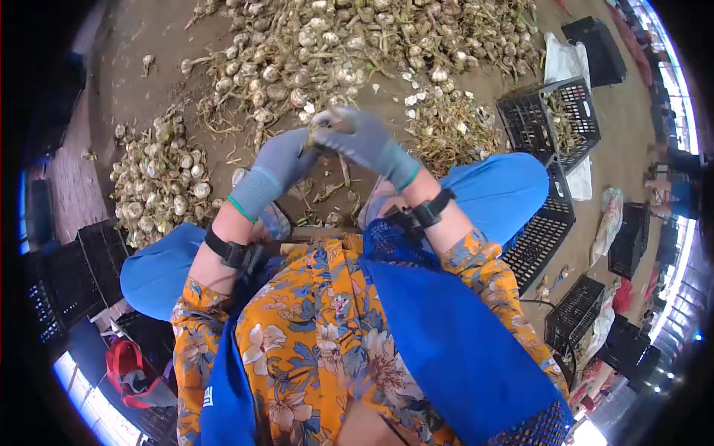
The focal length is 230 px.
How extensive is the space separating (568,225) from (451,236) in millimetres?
667

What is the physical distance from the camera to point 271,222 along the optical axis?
56.3 centimetres

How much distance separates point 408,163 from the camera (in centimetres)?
30.8

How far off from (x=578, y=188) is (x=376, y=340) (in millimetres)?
1203

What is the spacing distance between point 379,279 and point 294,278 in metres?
0.10

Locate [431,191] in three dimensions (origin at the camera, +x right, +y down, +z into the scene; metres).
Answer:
(0.086, -0.034, 0.314)

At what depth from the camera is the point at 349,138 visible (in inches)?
11.41

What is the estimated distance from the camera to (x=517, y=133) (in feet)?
2.22

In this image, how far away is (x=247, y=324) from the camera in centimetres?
17.3

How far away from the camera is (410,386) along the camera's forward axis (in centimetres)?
13.8

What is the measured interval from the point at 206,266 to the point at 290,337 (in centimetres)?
17.3

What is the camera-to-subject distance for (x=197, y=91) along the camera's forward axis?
0.52 m

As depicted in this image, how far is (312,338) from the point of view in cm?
17.7

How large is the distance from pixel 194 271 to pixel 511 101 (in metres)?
0.96

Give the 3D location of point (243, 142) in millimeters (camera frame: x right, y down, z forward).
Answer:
(-387, -225, 598)

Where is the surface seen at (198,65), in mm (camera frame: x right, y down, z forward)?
(-599, -523, 489)

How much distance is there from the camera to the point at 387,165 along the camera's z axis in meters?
0.31
